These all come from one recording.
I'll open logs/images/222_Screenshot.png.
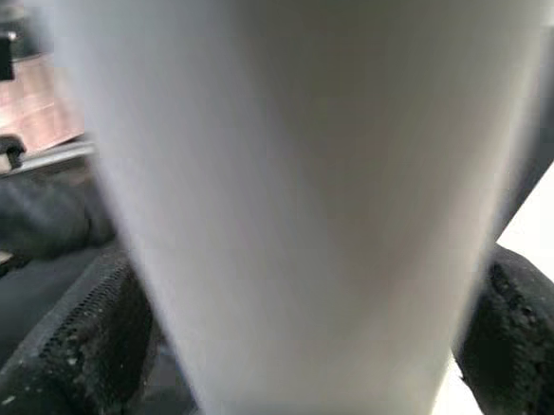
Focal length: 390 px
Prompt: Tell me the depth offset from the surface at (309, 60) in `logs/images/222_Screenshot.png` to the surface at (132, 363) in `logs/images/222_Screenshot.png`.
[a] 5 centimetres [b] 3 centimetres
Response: [b] 3 centimetres

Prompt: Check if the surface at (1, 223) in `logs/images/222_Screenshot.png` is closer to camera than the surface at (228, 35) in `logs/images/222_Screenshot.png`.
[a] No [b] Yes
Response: [a] No

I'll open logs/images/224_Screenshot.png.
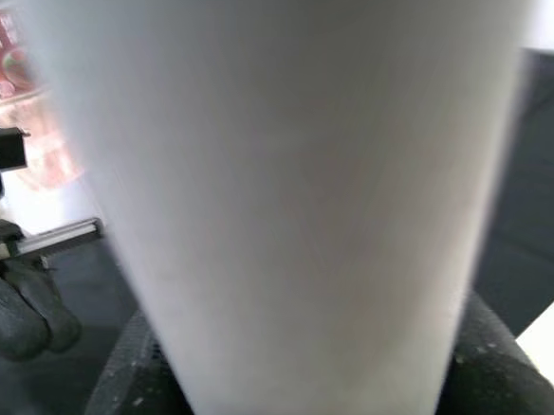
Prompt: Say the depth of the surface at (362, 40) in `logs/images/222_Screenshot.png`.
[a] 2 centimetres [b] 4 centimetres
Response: [b] 4 centimetres

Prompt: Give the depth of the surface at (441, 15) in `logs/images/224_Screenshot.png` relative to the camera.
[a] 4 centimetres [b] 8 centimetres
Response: [a] 4 centimetres

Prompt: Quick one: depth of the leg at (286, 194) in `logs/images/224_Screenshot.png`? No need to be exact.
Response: 5 centimetres

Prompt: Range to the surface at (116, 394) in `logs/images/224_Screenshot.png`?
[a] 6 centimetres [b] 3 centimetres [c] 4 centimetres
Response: [a] 6 centimetres

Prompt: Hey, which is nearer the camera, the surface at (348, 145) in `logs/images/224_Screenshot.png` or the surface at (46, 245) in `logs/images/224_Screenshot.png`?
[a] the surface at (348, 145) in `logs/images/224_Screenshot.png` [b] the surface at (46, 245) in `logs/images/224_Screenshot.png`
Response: [a] the surface at (348, 145) in `logs/images/224_Screenshot.png`

